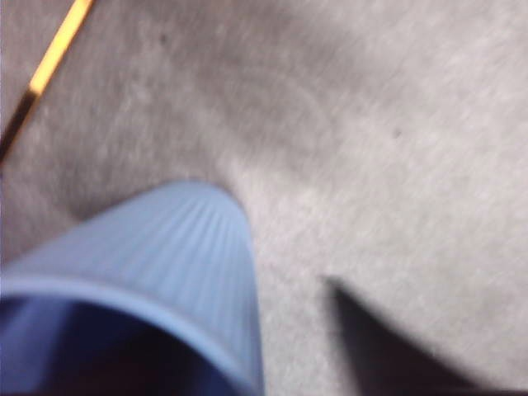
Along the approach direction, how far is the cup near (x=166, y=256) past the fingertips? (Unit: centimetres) 0.8 centimetres.
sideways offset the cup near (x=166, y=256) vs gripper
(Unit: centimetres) 3.6 centimetres to the left.
